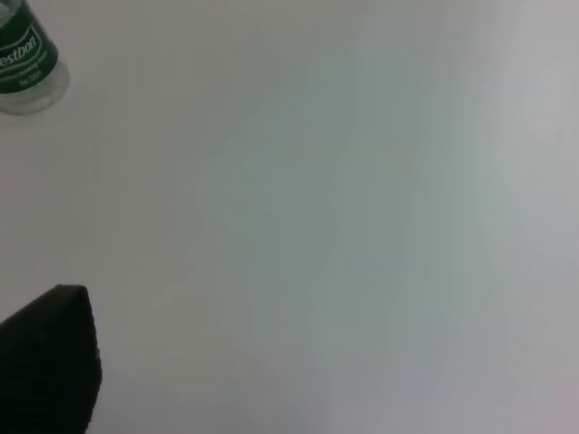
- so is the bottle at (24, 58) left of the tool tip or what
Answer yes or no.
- yes
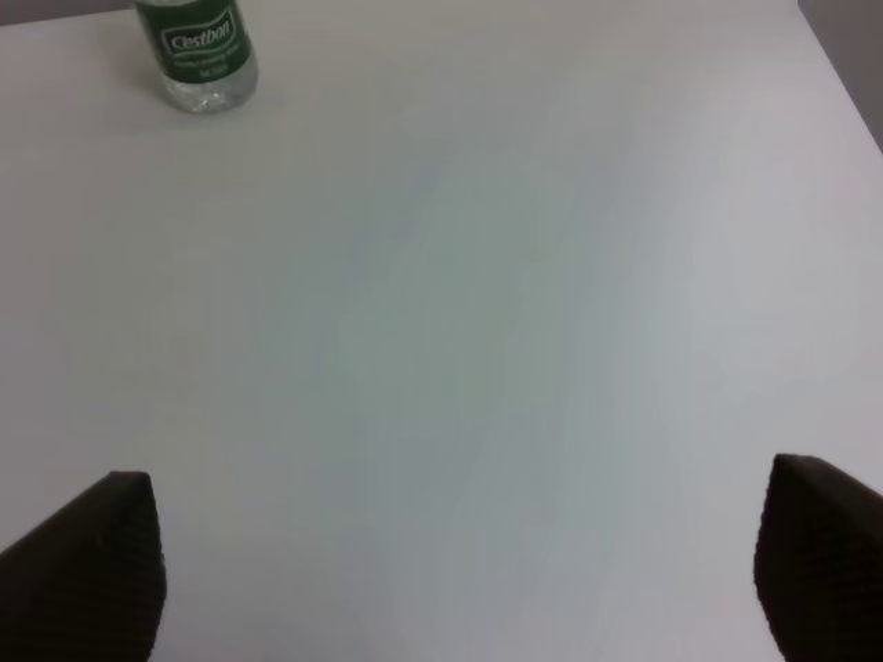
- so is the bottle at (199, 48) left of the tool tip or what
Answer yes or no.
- yes
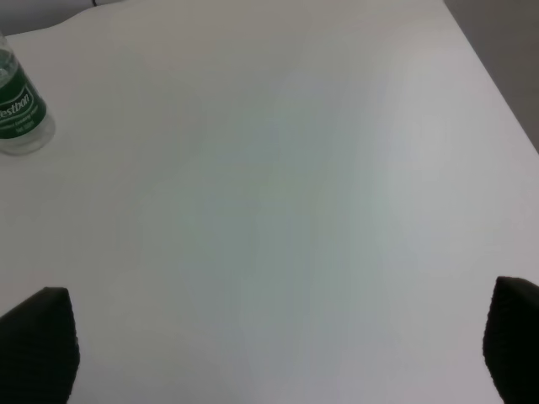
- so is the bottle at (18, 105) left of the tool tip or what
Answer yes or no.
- yes
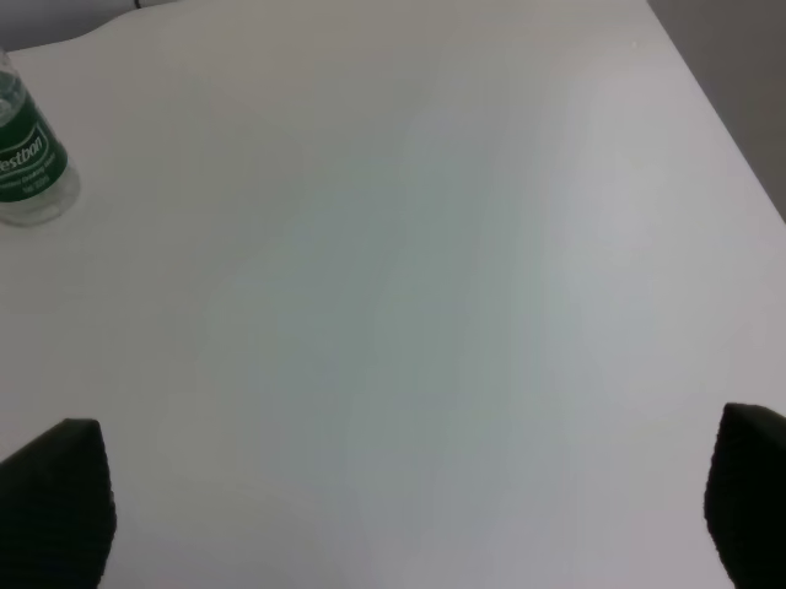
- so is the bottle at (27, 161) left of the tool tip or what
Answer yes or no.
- yes
